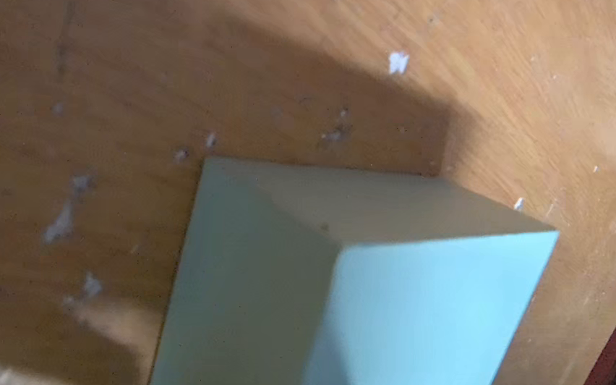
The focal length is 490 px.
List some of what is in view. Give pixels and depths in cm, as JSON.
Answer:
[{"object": "jewelry box", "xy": [395, 319], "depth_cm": 8.6}]

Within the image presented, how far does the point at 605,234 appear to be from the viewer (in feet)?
1.185

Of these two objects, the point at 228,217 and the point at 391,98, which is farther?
the point at 391,98

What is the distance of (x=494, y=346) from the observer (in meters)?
0.130

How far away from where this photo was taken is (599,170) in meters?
0.293

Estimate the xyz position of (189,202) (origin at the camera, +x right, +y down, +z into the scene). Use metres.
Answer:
(-0.023, 0.002, 0.090)

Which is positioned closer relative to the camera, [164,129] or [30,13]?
[30,13]

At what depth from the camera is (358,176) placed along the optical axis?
0.117 meters

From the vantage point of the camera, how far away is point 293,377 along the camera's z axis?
7.3 cm

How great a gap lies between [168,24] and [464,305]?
77 millimetres

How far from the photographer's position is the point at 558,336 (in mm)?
391

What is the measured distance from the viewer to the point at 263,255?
0.255 feet

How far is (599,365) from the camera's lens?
2.043 ft

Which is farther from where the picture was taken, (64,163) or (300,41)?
(300,41)

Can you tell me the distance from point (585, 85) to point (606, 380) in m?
0.512

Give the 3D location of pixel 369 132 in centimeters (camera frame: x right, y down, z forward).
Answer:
(1.4, -1.4, 12.3)

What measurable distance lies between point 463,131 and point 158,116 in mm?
108
